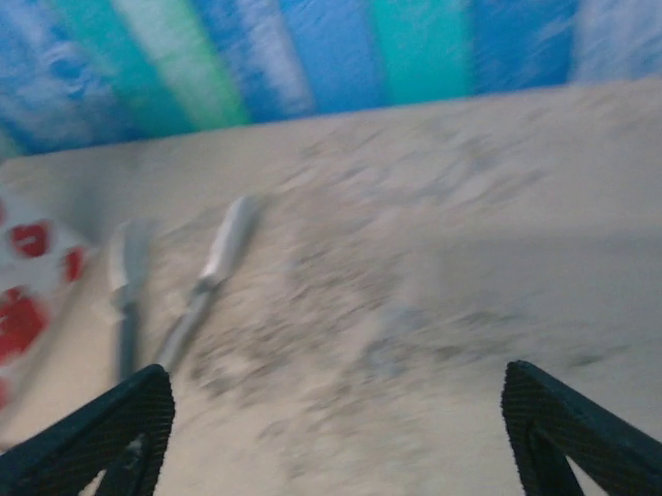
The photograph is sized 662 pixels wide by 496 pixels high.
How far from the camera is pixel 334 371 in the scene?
0.291m

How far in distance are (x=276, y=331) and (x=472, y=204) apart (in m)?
0.193

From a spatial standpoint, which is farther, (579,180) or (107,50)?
(107,50)

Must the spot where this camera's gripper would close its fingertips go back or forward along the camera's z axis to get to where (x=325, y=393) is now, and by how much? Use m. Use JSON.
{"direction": "forward", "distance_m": 0.188}

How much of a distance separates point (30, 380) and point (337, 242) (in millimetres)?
317

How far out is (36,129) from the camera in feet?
2.173

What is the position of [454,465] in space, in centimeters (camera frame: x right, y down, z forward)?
(7.2, 12.8, 23.3)

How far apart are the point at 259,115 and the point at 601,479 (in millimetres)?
535

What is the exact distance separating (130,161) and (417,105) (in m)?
0.401

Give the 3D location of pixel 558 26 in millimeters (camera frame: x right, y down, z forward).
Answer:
(210, -204, 372)

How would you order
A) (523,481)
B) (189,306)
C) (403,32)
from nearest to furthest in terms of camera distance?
(523,481)
(189,306)
(403,32)

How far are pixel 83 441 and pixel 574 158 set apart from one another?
378mm

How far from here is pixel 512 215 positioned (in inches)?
12.66

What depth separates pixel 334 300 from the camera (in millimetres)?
327

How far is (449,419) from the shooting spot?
0.816 ft

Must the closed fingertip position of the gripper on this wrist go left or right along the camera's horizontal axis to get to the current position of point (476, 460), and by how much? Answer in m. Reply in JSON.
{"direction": "right", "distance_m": 0.082}

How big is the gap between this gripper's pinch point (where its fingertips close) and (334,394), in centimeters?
19.9

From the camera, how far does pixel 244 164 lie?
47.8cm

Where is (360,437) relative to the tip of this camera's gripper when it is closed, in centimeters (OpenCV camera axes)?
(1.7, 9.1, 16.3)

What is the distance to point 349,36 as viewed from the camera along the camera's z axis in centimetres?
42.5

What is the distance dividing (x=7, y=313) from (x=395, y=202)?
366 millimetres

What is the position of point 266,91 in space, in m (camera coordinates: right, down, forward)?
(-0.081, -0.192, 0.503)

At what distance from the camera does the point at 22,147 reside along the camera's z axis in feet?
2.328

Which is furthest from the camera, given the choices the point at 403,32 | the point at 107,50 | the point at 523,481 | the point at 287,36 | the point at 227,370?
the point at 107,50

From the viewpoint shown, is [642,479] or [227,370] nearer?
[642,479]

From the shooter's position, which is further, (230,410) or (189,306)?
(189,306)

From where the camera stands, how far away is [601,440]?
0.060 m
